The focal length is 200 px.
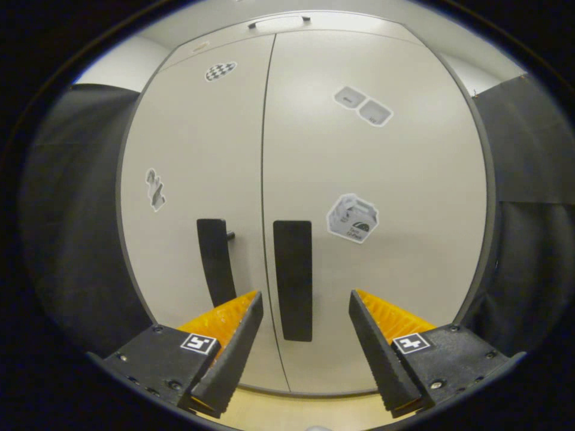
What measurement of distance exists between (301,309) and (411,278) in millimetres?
121

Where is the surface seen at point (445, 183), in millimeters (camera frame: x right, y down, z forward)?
(162, -39, 146)

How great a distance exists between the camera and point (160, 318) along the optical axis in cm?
24.2

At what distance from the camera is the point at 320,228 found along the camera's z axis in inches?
6.91

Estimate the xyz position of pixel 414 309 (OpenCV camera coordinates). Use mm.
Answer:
(148, 127, 164)

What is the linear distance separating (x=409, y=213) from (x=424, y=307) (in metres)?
0.137

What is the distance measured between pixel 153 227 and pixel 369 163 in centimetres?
27.1

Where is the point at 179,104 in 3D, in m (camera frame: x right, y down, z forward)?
(-0.157, -0.177, 0.195)

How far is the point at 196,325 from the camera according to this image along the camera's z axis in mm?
84

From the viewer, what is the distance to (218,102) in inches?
7.29

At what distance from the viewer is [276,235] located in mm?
148

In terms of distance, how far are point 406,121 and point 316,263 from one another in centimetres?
19.1

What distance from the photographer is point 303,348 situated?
0.199 meters

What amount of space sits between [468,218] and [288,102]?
0.802 feet

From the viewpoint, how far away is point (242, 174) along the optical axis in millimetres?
187

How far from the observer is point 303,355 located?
201mm

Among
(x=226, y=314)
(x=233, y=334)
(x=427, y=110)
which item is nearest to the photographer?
(x=233, y=334)

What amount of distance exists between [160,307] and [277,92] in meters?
0.392

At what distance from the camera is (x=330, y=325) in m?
0.186

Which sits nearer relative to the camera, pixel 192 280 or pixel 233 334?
pixel 233 334

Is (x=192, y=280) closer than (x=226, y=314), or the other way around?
(x=226, y=314)

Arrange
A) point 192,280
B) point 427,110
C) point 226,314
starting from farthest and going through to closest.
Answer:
point 192,280
point 427,110
point 226,314
